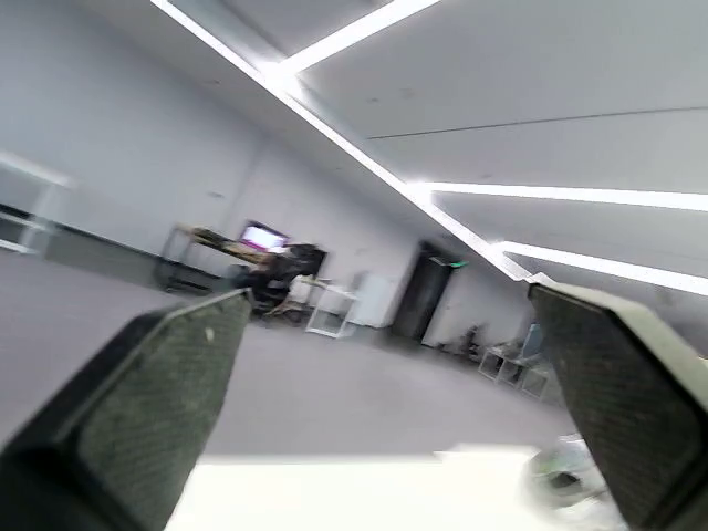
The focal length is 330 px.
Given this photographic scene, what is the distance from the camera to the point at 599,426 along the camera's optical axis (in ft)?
0.222

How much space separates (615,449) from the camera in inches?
2.50

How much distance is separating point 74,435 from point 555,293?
9.6 centimetres

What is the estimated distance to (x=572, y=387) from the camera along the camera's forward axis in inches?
3.02

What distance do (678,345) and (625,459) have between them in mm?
23

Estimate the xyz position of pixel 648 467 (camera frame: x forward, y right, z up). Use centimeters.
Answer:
(5.6, 4.8, -3.1)

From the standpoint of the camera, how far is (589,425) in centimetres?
7.1

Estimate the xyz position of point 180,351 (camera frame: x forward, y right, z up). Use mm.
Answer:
(65, -36, -13)

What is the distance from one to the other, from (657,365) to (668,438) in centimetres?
1.1

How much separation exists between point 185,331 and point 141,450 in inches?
0.84

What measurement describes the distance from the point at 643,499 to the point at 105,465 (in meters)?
0.088

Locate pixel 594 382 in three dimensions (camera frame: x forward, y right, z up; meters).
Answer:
(0.069, 0.047, -0.020)

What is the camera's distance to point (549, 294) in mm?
85

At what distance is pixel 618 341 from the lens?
61 mm

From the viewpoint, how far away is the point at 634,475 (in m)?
0.059

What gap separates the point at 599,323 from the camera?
66 millimetres

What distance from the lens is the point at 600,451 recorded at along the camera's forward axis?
0.068m
